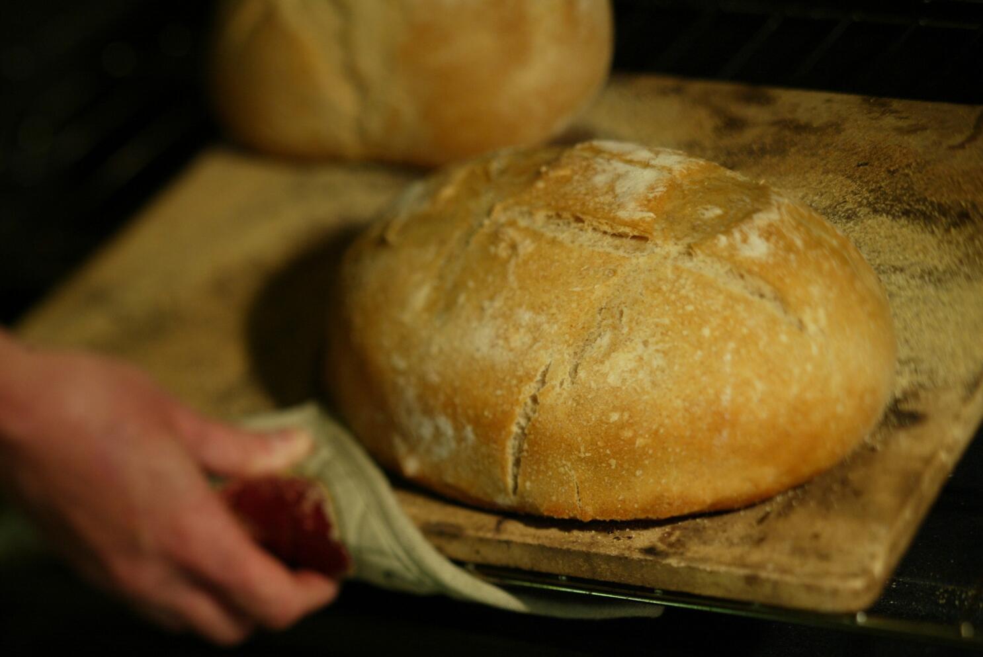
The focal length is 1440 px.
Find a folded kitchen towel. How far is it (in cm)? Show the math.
Pixel: (398, 533)
Edges: (248, 424), (655, 616)
Apparent size = sqrt((655 - 248)^2 + (616 - 424)^2) = 450 px
Physical size: about 19.6 cm
Depth = focal length * physical size / apparent size = 1440 * 19.6 / 450 = 62.7 cm
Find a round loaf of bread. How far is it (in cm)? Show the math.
Pixel: (606, 333)
Edges: (334, 325), (893, 345)
Apparent size = sqrt((893 - 334)^2 + (345 - 325)^2) = 559 px
Physical size: about 22.4 cm
Depth = focal length * physical size / apparent size = 1440 * 22.4 / 559 = 57.7 cm
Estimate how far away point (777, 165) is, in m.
0.549
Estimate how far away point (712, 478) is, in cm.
56.3
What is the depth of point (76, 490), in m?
0.664
